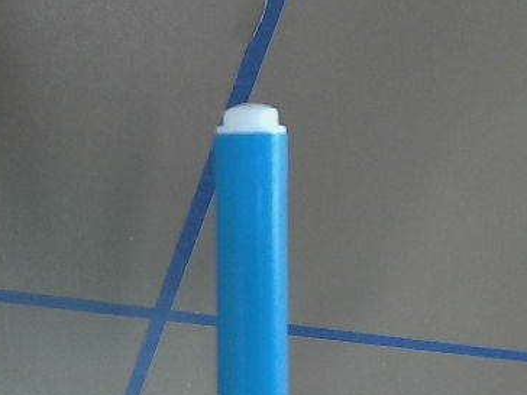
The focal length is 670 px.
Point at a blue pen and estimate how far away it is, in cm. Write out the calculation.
Pixel: (252, 148)
Edge pixels: (217, 299), (285, 299)
Apparent size = 285 - 217 = 68 px
Actual size ~ 1.4 cm
Depth = focal length * actual size / apparent size = 670 * 1.4 / 68 = 13.8 cm
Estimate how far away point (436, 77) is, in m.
0.337
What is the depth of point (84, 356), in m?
0.434
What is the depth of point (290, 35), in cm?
31.6
